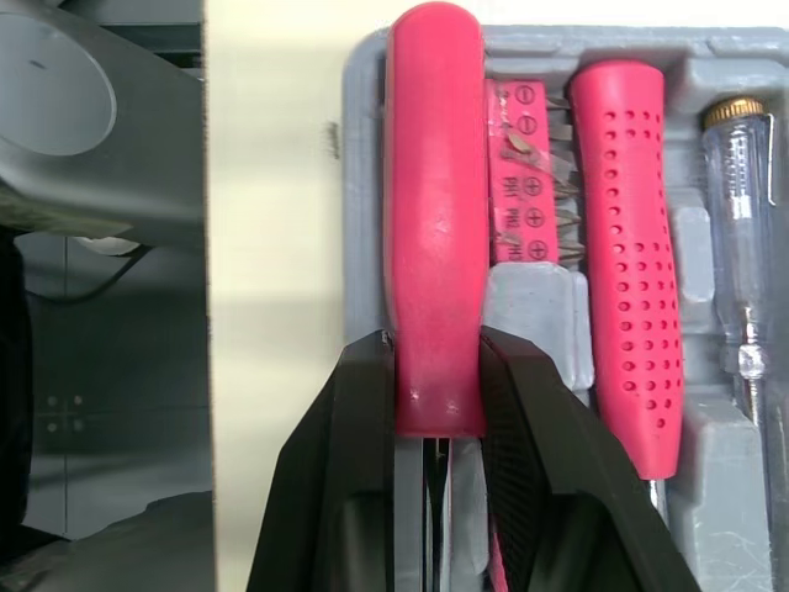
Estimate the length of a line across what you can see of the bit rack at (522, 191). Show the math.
Actual span ≈ 4.5 cm
Edge pixels: (519, 81), (525, 262)
Span in pixels = √((525 - 519)² + (262 - 81)²) = 181 px
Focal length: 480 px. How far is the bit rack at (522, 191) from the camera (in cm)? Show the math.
Depth = focal length · actual span / span in pixels = 480 · 4.5 / 181 = 11.9 cm
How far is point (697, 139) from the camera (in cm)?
12.8
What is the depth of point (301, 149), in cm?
13.3
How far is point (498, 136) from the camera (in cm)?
11.5
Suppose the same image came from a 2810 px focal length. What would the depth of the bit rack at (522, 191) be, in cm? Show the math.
Depth = focal length · actual span / span in pixels = 2810 · 4.5 / 181 = 69.9 cm
